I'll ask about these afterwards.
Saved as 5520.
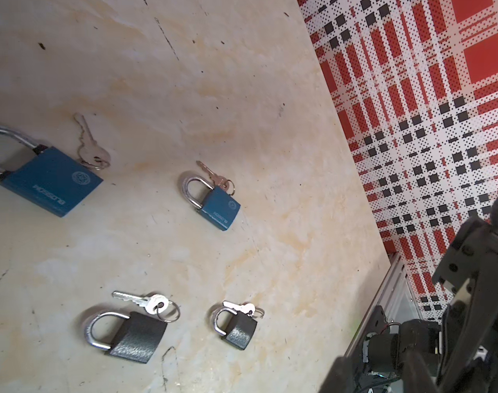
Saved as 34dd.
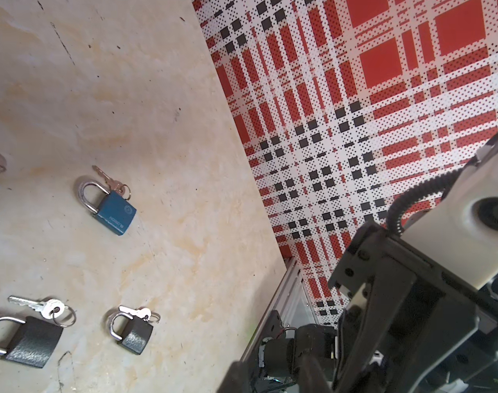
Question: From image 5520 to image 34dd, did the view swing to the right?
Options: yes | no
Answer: yes

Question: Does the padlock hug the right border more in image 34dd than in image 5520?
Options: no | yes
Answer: no

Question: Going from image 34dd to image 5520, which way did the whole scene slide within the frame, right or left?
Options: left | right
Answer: right

